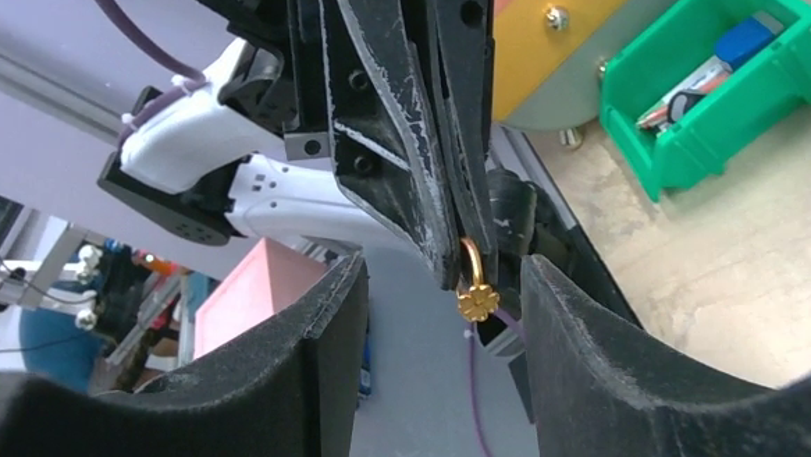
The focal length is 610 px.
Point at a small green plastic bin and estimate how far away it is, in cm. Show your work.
Location: (779, 81)
Opposite edges: (625, 155), (803, 2)
Apparent size = √((803 − 625)² + (155 − 2)²) = 235 px
Physical size ≈ 17.7 cm
Distance from the camera = focal length × physical size / apparent size = 610 × 17.7 / 235 = 45.9 cm
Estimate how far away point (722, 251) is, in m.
0.481
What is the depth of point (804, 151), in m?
0.469
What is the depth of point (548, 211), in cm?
62.6
